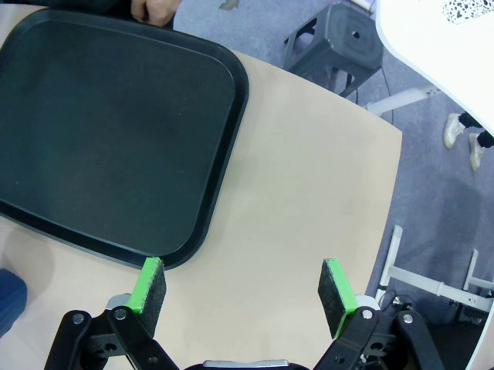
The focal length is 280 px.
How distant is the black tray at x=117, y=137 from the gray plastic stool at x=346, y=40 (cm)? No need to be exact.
94 cm
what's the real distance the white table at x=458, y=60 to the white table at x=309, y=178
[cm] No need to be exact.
47 cm
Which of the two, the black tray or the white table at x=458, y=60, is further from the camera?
The white table
